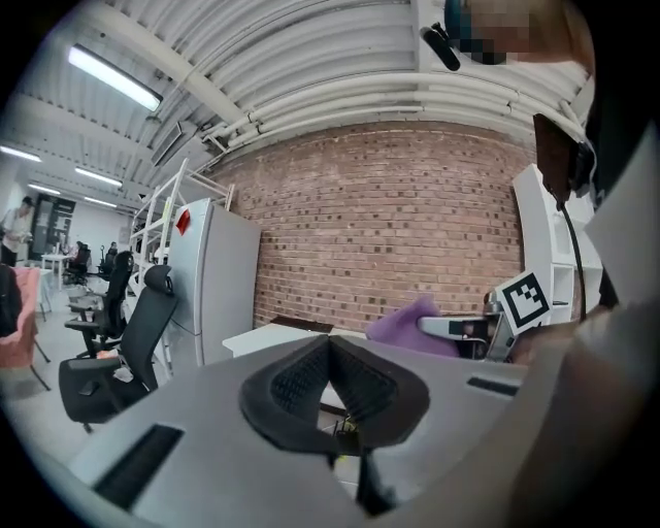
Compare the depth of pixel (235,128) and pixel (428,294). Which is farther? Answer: The farther one is pixel (235,128).
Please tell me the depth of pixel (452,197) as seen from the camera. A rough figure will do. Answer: Maybe 91 cm.
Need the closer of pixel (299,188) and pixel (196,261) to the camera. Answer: Pixel (196,261) is nearer.
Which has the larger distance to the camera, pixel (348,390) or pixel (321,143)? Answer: I'd go with pixel (321,143).
